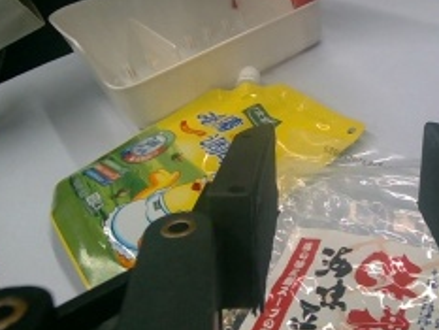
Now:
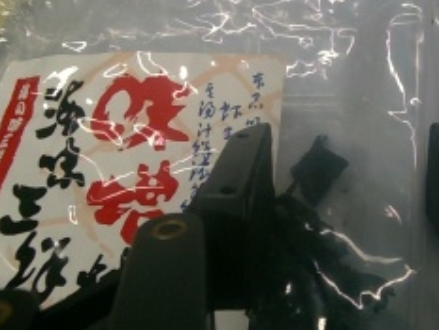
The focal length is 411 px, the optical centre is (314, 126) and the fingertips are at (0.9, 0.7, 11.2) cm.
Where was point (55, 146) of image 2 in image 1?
[328, 282]
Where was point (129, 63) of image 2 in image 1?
[384, 245]
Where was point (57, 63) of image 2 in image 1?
[334, 234]
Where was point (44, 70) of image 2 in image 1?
[324, 237]
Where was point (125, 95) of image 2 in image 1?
[379, 263]
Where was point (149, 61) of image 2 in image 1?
[396, 247]
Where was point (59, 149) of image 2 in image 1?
[330, 285]
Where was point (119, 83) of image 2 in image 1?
[376, 255]
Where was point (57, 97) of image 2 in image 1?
[330, 254]
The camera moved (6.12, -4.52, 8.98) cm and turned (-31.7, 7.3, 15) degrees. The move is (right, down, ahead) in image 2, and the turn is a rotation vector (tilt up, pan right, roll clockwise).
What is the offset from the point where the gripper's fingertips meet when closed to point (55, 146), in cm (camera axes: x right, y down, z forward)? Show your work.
In image 1: (328, 282)
Lens distortion: small
With the camera's turn undone = (328, 282) rotated by (31.7, -7.3, -15) degrees = (284, 47)
Shift in x = 284 - 55 = 229 px
Pixels from centre = 284 - 314 = -30 px
Depth = (focal length * move right - pixels from centre * move ahead) / shift = (411 * 6.12 - (-30) * 8.98) / 229 = (2515.32 - (-269.4)) / 229 = 2784.72 / 229 = 12.2 cm
Right of the camera = (x - centre x) * depth / focal length = (55 - 314) * 12.2 / 411 = -7.7 cm
Down from the camera = (y - centre y) * depth / focal length = (146 - 126) * 12.2 / 411 = 0.6 cm
From the fingertips = (right, down, depth) - fingertips = (-7.7, 0.6, 12.2) - (0.9, 0.7, 11.2) = (-8.6, -0.1, 1.0) cm
Between the fingers? no
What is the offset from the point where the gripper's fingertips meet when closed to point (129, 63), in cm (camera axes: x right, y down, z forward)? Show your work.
In image 1: (384, 245)
Lens distortion: small
With the camera's turn undone = (384, 245) rotated by (31.7, -7.3, -15) degrees = (328, -1)
Shift in x = 328 - 129 = 199 px
Pixels from centre = 328 - 314 = 14 px
Depth = (focal length * move right - pixels from centre * move ahead) / shift = (411 * 6.12 - 14 * 8.98) / 199 = (2515.32 - 125.72) / 199 = 2389.6 / 199 = 12.0 cm
Right of the camera = (x - centre x) * depth / focal length = (129 - 314) * 12.0 / 411 = -5.4 cm
Down from the camera = (y - centre y) * depth / focal length = (63 - 126) * 12.0 / 411 = -1.8 cm
From the fingertips = (right, down, depth) - fingertips = (-5.4, -1.8, 12.0) - (0.9, 0.7, 11.2) = (-6.3, -2.5, 0.8) cm
Between the fingers? no
